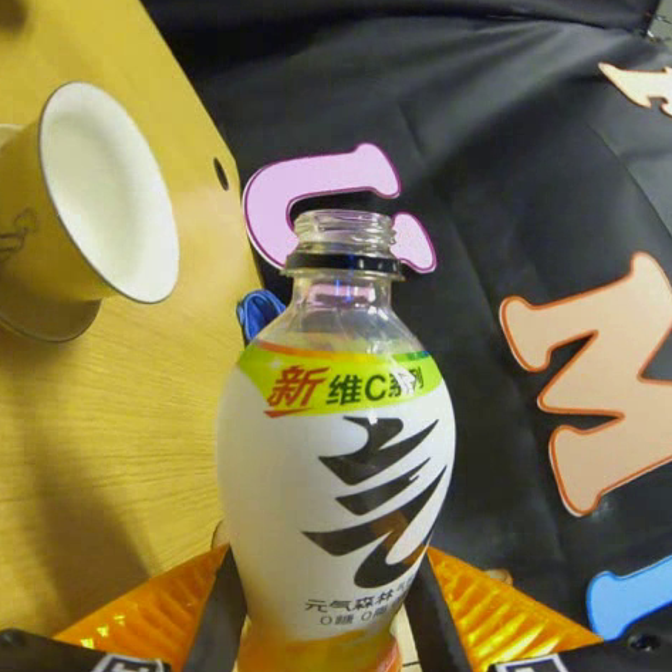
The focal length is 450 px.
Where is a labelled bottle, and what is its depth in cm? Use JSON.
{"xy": [334, 408], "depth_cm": 8.0}
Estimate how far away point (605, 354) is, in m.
0.518
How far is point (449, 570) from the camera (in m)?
0.112
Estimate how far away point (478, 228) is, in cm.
61.1
